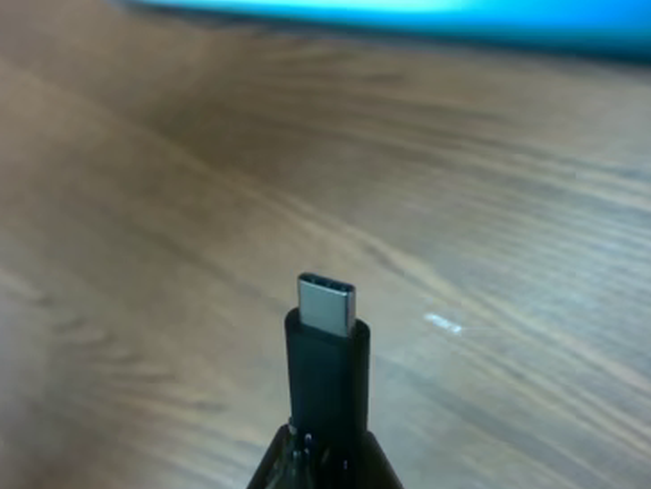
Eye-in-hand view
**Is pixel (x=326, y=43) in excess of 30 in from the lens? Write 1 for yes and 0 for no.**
0

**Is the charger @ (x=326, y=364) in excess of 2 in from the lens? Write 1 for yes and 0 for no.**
1

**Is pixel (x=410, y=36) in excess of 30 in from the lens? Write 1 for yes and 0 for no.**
0

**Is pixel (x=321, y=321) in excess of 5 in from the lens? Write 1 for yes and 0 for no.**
0

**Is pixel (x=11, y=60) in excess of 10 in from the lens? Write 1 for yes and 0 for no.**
1

